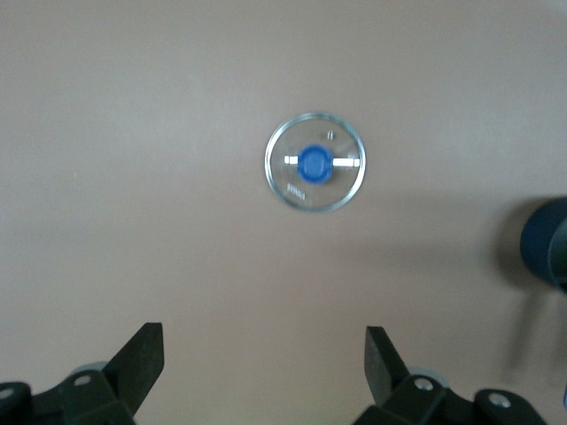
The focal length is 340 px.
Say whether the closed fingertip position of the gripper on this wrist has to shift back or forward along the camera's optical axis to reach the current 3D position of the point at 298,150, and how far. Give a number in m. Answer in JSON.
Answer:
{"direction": "forward", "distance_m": 0.437}

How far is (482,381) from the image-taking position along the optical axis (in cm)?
64.4

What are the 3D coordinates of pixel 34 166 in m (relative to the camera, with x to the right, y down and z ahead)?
(-0.475, -0.093, 0.643)

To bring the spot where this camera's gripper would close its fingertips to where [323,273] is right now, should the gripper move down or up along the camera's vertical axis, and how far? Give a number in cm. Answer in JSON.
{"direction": "down", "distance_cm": 4.3}

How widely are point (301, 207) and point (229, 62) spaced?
0.28 meters

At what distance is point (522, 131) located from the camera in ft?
1.87

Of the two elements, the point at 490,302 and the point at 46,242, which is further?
the point at 46,242

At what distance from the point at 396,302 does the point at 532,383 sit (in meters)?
0.30

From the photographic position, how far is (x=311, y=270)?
2.083ft

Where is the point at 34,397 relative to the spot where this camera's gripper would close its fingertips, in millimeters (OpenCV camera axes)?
(-66, -7, -61)

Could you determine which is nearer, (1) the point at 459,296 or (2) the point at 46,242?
(1) the point at 459,296

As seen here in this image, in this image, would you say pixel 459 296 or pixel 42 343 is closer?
pixel 459 296

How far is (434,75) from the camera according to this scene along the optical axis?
0.57m

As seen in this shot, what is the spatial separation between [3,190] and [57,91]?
0.729ft

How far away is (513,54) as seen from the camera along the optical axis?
553mm

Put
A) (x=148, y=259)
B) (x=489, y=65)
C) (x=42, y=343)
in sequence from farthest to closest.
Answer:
1. (x=42, y=343)
2. (x=148, y=259)
3. (x=489, y=65)

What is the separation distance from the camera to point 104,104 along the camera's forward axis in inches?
24.19

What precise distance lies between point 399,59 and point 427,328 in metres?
0.48

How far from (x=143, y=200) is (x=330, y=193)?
34.4cm

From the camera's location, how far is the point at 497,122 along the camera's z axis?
57.1 centimetres

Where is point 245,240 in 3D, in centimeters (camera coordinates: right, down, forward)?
(-7.5, 4.4, 63.5)

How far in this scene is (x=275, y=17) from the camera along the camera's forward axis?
0.57 m

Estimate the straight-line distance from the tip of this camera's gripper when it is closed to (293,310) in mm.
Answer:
499

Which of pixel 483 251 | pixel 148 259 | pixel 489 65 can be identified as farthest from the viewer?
pixel 148 259

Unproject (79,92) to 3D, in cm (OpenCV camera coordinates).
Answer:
(-37.4, -22.4, 61.4)

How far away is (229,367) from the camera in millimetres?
678

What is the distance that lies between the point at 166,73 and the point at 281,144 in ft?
0.78
